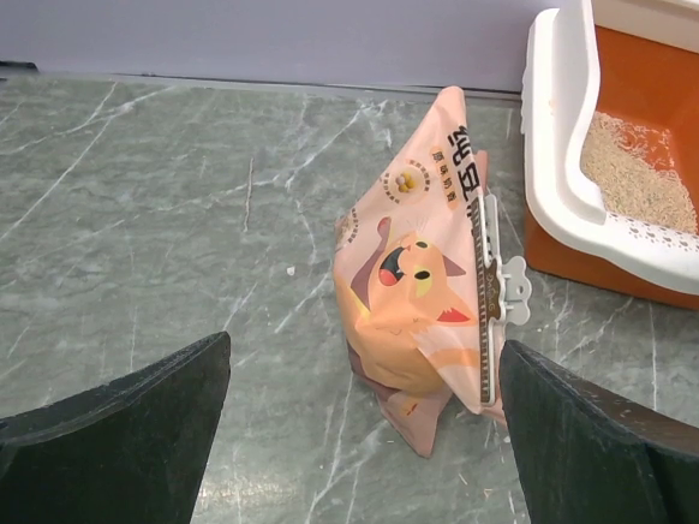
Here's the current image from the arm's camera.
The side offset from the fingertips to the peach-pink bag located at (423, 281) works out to 3.6 centimeters right.
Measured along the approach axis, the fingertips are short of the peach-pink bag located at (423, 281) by 16.0 centimeters.
